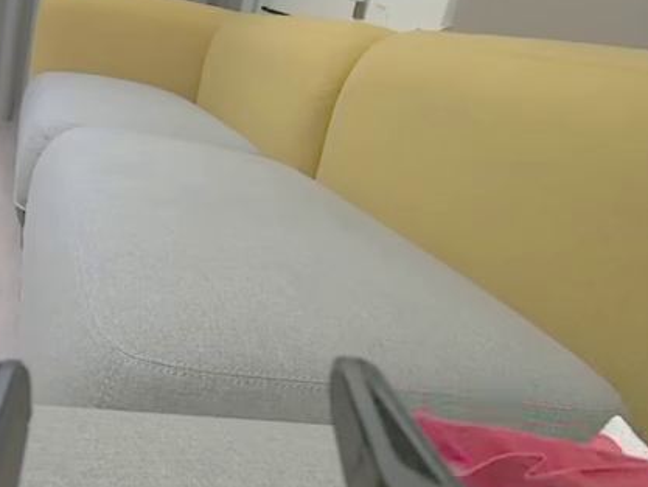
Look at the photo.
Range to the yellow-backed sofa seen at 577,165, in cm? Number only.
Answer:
100.1
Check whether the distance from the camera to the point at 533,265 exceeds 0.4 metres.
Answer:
Yes
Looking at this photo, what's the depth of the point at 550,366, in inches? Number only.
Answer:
31.0
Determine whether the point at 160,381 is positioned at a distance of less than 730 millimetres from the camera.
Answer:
Yes
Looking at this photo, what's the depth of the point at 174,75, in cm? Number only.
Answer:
269.2
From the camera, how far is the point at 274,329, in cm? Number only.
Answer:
65.8
